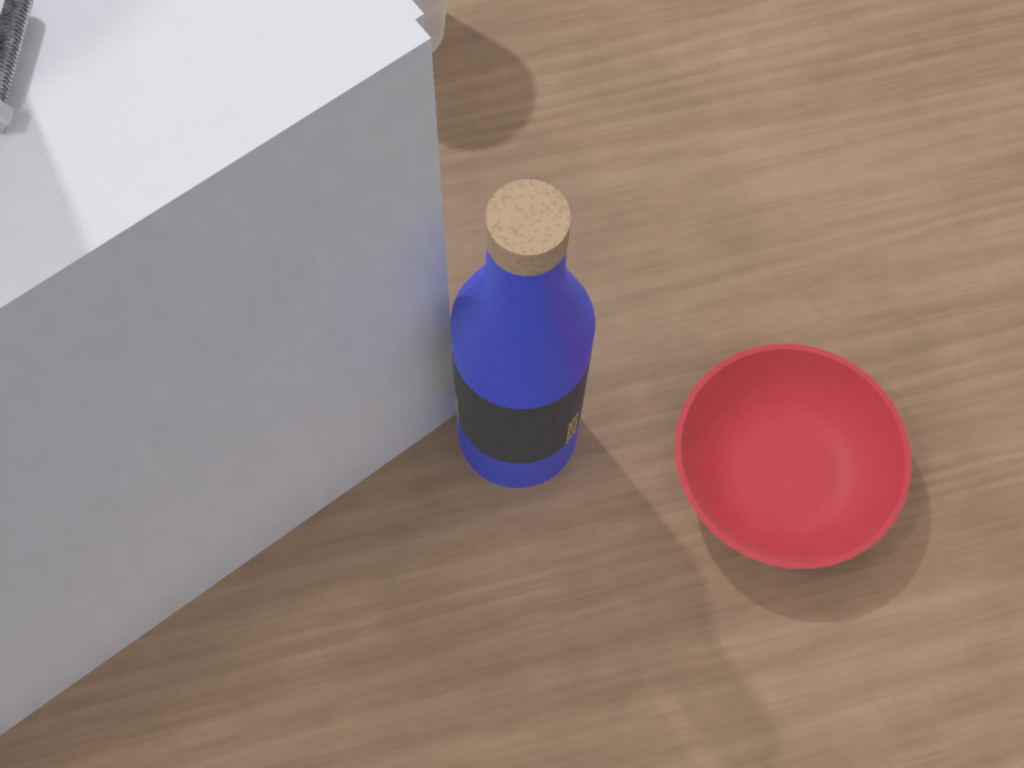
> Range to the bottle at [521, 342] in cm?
55.5 cm
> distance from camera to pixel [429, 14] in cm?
75.3 cm
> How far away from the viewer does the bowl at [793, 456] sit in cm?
70.9 cm
